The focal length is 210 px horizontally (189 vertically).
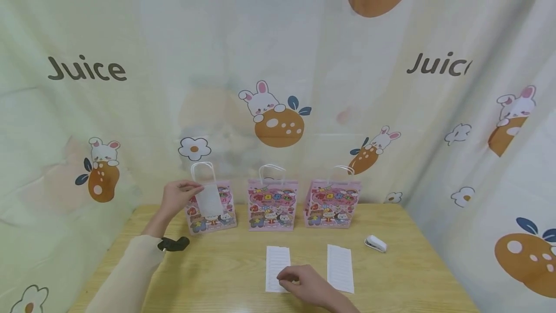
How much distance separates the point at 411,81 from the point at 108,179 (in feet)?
2.987

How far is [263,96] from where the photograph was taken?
1.698 feet

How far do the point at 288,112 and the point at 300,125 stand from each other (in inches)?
2.08

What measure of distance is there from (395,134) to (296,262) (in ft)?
1.764

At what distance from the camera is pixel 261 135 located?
23.25 inches

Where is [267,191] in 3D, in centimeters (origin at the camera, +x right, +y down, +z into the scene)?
(-0.4, 11.6, 63.6)

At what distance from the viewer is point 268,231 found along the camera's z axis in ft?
2.385

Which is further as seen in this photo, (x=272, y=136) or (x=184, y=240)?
(x=272, y=136)

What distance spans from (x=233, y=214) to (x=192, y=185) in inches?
7.28

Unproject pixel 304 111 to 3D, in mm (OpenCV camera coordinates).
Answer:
(92, -129, 545)

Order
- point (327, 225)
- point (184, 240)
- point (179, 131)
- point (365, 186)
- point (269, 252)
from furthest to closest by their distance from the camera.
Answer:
point (365, 186)
point (327, 225)
point (269, 252)
point (179, 131)
point (184, 240)

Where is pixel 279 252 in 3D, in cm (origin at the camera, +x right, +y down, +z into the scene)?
(3.4, 32.4, 65.4)

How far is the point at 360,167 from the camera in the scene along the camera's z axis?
74.4cm

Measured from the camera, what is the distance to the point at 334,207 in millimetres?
688

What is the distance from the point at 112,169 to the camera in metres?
0.654

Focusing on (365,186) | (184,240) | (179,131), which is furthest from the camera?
(365,186)

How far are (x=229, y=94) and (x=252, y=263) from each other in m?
0.530

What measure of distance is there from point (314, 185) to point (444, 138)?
1.550 ft

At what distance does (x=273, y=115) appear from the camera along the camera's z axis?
0.551 meters

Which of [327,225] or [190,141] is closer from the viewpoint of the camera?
[190,141]

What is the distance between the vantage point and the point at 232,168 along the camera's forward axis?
0.708 m

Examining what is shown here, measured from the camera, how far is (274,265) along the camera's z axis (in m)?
0.615

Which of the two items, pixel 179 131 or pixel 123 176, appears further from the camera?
pixel 123 176
